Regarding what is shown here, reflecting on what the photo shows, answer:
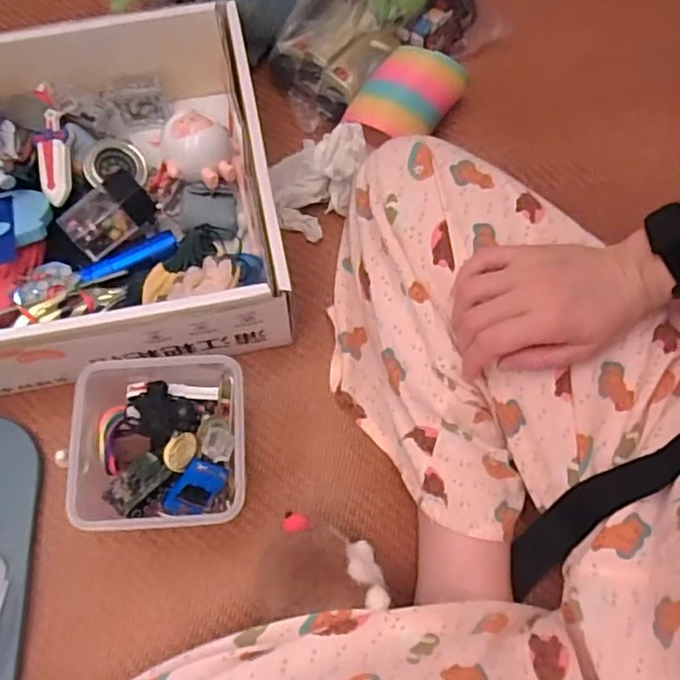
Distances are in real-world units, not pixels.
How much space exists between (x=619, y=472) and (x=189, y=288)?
1.120ft

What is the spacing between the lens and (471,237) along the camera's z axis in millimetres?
459

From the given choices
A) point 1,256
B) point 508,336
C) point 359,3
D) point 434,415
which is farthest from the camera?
point 359,3

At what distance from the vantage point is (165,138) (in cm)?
57.2

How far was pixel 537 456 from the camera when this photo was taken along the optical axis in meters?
0.461

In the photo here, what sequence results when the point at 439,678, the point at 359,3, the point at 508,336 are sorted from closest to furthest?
1. the point at 439,678
2. the point at 508,336
3. the point at 359,3

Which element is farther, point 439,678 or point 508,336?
point 508,336

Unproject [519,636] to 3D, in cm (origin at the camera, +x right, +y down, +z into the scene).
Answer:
(11.8, 19.4, 40.4)

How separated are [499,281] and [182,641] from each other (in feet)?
1.168

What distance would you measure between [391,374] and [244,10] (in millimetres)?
392

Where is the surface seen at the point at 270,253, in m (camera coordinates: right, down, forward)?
(-0.054, -0.067, 0.483)

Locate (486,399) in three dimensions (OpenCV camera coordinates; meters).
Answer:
(0.108, 0.044, 0.465)

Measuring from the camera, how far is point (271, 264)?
481 mm

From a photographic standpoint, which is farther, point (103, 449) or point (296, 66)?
point (296, 66)

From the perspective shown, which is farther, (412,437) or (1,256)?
(1,256)

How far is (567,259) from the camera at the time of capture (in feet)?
1.408

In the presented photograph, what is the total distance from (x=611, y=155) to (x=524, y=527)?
41.5 cm

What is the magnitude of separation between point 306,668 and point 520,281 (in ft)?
0.933

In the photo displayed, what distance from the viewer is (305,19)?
23.87 inches

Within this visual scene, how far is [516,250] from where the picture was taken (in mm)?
436

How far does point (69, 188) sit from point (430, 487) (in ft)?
1.375

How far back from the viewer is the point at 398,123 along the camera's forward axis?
0.572 metres

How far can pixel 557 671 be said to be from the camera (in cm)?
37.3
